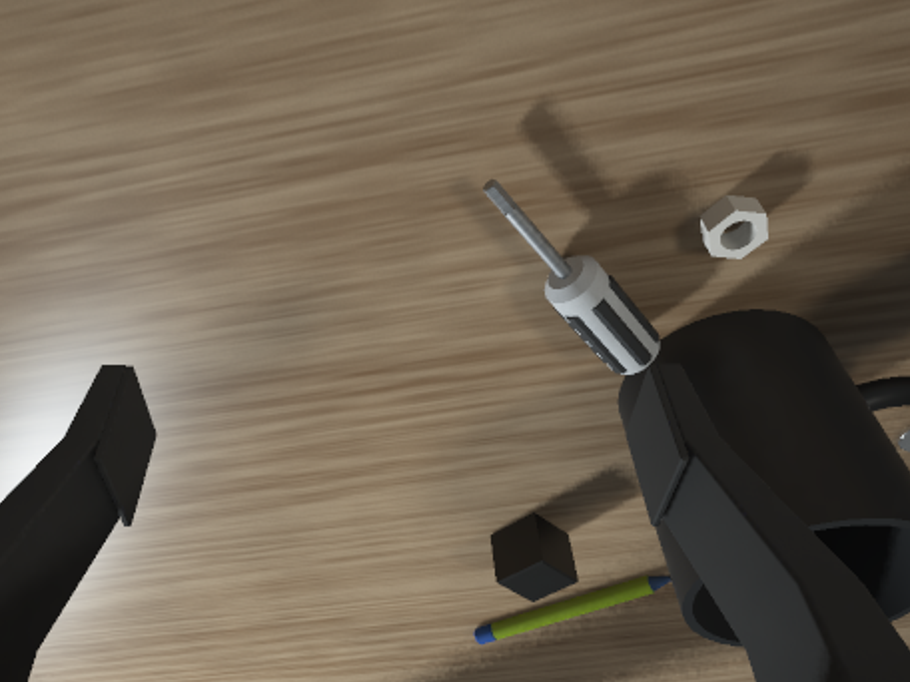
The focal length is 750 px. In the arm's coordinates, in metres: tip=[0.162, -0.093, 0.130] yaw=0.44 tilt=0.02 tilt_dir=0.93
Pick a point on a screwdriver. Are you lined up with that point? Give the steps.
Screwdriver: at (587, 298)
Where the gripper would land: (385, 179)
Offset right in the image ≈ 0.059 m
Offset up in the image ≈ -0.029 m
Image right, in the arm's axes = (cos(yaw), sin(yaw)) = (cos(0.44), sin(0.44)) = (0.905, 0.426)
Image up, in the arm's axes = (-sin(yaw), cos(yaw)) = (-0.426, 0.905)
Move = offset right × image right + offset up × image up = 0.059 × (0.905, 0.426) + (-0.029) × (-0.426, 0.905) = (0.066, -0.001) m
New position = tip + move = (0.162, -0.093) + (0.066, -0.001) = (0.228, -0.094) m
Distance to move = √(0.066² + (-0.001)²) = 0.066 m
Lined up (within 0.02 m)? 0.066 ≥ 0.02, so no
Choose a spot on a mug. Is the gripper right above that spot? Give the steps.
Mug: at (833, 455)
Where the gripper would land: (385, 179)
Offset right in the image ≈ 0.122 m
Offset up in the image ≈ -0.050 m
Image right, in the arm's axes = (cos(yaw), sin(yaw)) = (cos(0.44), sin(0.44)) = (0.905, 0.426)
Image up, in the arm's axes = (-sin(yaw), cos(yaw)) = (-0.426, 0.905)
Move = offset right × image right + offset up × image up = 0.122 × (0.905, 0.426) + (-0.050) × (-0.426, 0.905) = (0.132, 0.007) m
New position = tip + move = (0.162, -0.093) + (0.132, 0.007) = (0.294, -0.086) m
Distance to move = √(0.132² + 0.007²) = 0.132 m
Lined up (within 0.02 m)? 0.132 ≥ 0.02, so no
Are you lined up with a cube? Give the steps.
Cube: at (533, 557)
Where the gripper would land: (385, 179)
Offset right in the image ≈ 0.062 m
Offset up in the image ≈ -0.169 m
Image right, in the arm's axes = (cos(yaw), sin(yaw)) = (cos(0.44), sin(0.44)) = (0.905, 0.426)
Image up, in the arm's axes = (-sin(yaw), cos(yaw)) = (-0.426, 0.905)
Move = offset right × image right + offset up × image up = 0.062 × (0.905, 0.426) + (-0.169) × (-0.426, 0.905) = (0.128, -0.127) m
New position = tip + move = (0.162, -0.093) + (0.128, -0.127) = (0.290, -0.220) m
Distance to move = √(0.128² + (-0.127)²) = 0.180 m
Lined up (within 0.02 m)? 0.180 ≥ 0.02, so no
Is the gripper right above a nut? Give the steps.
Nut: at (739, 236)
Where the gripper would land: (385, 179)
Offset right in the image ≈ 0.106 m
Offset up in the image ≈ -0.018 m
Image right, in the arm's axes = (cos(yaw), sin(yaw)) = (cos(0.44), sin(0.44)) = (0.905, 0.426)
Image up, in the arm's axes = (-sin(yaw), cos(yaw)) = (-0.426, 0.905)
Move = offset right × image right + offset up × image up = 0.106 × (0.905, 0.426) + (-0.018) × (-0.426, 0.905) = (0.104, 0.029) m
New position = tip + move = (0.162, -0.093) + (0.104, 0.029) = (0.266, -0.064) m
Distance to move = √(0.104² + 0.029²) = 0.108 m
Lined up (within 0.02 m)? 0.108 ≥ 0.02, so no
